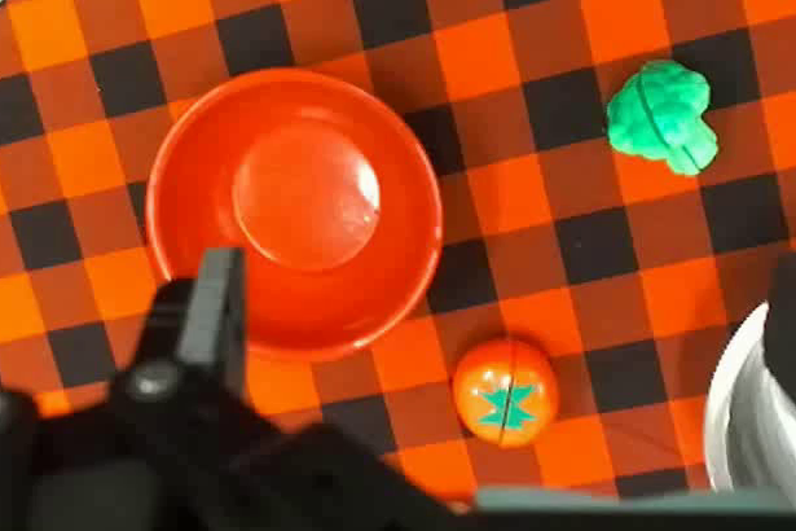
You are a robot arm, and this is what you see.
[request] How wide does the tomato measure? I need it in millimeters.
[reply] 57
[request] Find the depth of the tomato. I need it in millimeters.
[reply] 527
